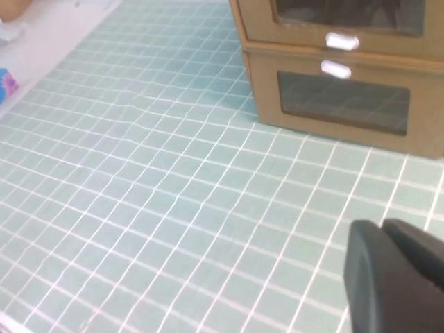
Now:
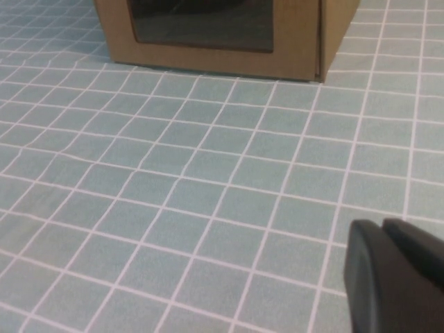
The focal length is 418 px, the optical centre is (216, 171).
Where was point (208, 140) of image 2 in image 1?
[348, 211]
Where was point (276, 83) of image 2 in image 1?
[406, 158]
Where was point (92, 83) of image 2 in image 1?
[245, 142]
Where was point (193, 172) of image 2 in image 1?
[338, 241]
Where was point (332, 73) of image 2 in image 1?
out of view
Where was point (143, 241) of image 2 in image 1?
[305, 298]
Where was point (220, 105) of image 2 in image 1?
[356, 175]
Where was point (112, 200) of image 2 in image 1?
[276, 260]
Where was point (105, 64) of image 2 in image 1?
[254, 124]
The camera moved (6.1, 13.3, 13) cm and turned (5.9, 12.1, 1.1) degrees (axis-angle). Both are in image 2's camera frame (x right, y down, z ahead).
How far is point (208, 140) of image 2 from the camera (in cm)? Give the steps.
Same point in image 1: (348, 211)
Lens distortion: small
Corrected for the turn = (348, 211) rotated by (-5.9, -12.1, -1.1) degrees = (258, 251)
Parallax in y = 251 − 140 = 111 px
Pixels from centre = 251 − 171 = 80 px
Depth = (focal length × move down − pixels from centre × move ahead) ÷ parallax = (418 × 13.3 − 80 × 13) ÷ 111 = (5559.4 − 1040) ÷ 111 = 4519.4 ÷ 111 = 40.7 cm
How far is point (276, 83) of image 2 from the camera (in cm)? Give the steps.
Same point in image 1: (406, 158)
Lens distortion: small
Corrected for the turn = (406, 158) rotated by (-5.9, -12.1, -1.1) degrees = (308, 198)
Parallax in y = 198 − 83 = 115 px
Pixels from centre = 198 − 171 = 27 px
Depth = (focal length × move down − pixels from centre × move ahead) ÷ parallax = (418 × 13.3 − 27 × 13) ÷ 115 = (5559.4 − 351) ÷ 115 = 5208.4 ÷ 115 = 45.3 cm
